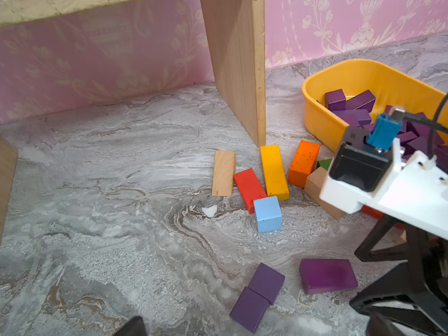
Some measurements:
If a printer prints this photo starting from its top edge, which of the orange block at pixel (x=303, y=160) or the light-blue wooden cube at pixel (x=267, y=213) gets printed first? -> the orange block
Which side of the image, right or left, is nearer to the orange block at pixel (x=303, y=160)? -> right
